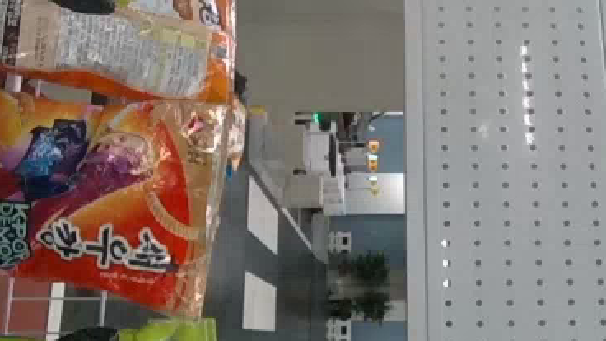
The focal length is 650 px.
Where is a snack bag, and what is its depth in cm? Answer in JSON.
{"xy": [97, 196], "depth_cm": 45.6}
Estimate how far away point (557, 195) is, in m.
0.54
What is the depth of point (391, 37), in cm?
195.3
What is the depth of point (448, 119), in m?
0.56
